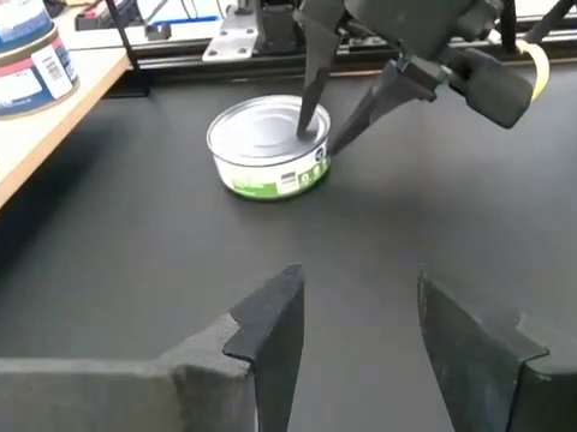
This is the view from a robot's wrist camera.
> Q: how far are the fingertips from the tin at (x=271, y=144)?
About 168mm.
